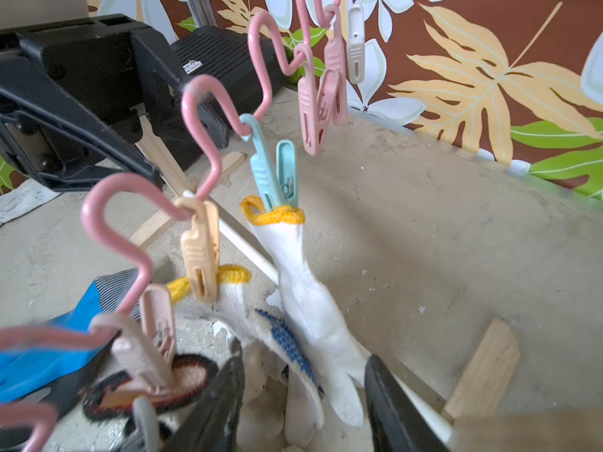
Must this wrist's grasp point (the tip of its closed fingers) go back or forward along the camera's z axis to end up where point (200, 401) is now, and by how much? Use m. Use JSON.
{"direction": "back", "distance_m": 0.024}

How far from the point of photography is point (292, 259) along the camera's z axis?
0.509ft

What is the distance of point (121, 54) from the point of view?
159 millimetres

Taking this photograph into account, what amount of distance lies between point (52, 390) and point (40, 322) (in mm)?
132

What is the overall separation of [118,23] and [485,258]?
1.283 feet

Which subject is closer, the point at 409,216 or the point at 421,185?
the point at 409,216

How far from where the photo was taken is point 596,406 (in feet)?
0.704

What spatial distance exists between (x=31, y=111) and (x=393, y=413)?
0.600 ft

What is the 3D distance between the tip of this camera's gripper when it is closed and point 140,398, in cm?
7.7

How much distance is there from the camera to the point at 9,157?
0.467 feet

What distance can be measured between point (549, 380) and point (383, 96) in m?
0.420

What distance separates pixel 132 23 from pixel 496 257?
1.283 feet

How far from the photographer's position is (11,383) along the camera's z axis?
0.257 m

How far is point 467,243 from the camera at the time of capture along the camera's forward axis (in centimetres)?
30.7

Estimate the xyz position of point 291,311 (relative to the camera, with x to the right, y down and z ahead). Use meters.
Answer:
(-0.007, 0.057, 0.180)

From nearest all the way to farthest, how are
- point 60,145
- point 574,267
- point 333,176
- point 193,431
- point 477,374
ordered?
1. point 193,431
2. point 60,145
3. point 477,374
4. point 574,267
5. point 333,176

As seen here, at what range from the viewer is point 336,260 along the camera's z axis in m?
0.322

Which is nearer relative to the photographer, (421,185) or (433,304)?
(433,304)

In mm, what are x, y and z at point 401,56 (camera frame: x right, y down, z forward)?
(153, -241, 387)

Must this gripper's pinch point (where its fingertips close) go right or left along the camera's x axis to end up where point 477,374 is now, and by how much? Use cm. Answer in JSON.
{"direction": "right", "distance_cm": 15.8}

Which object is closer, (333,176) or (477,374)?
(477,374)

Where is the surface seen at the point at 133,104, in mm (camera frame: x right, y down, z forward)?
(-121, -81, 183)

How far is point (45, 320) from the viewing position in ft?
1.124

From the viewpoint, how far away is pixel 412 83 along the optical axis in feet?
1.319

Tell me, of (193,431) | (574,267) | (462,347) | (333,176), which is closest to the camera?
(193,431)

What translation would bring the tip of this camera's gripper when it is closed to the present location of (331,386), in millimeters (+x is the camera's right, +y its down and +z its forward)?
(25, 77, 121)

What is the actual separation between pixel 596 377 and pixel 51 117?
1.396ft
